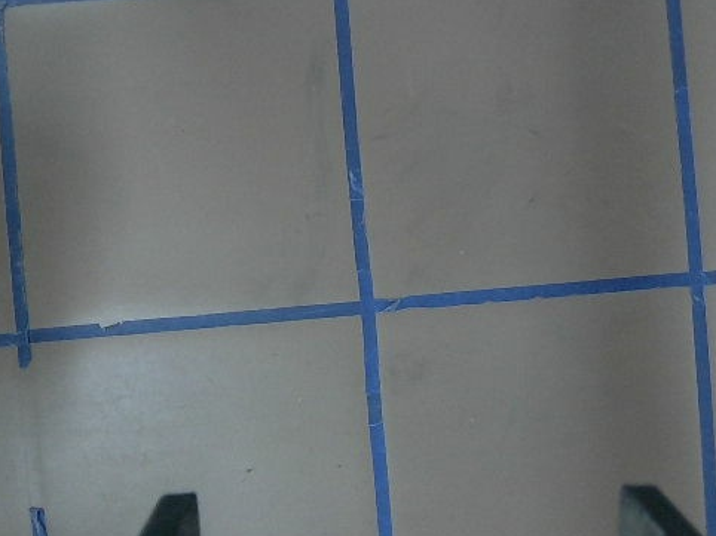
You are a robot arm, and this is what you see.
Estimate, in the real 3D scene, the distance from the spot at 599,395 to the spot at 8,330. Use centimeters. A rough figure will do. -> 43
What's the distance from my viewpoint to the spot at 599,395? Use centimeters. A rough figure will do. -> 50
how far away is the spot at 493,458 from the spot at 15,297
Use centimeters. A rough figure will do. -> 36
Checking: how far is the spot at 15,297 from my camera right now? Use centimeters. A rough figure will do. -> 49
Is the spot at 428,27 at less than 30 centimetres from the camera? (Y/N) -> N
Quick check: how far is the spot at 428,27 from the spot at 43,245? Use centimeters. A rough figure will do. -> 31
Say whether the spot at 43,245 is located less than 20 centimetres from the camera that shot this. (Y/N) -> N
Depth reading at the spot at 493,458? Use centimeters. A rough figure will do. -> 50
